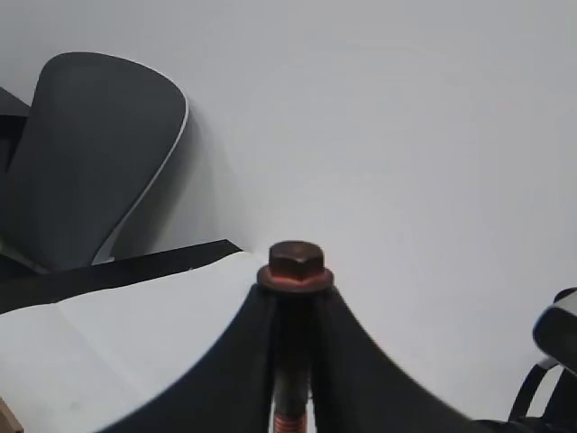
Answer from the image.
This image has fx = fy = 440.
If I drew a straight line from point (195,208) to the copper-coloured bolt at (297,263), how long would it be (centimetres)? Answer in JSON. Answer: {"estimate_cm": 88.2}
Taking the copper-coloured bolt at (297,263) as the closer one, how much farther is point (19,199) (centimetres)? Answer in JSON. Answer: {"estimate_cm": 95.3}
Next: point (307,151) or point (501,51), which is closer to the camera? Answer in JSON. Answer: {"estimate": "point (501,51)"}
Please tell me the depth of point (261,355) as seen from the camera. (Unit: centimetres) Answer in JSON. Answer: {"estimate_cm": 8.1}
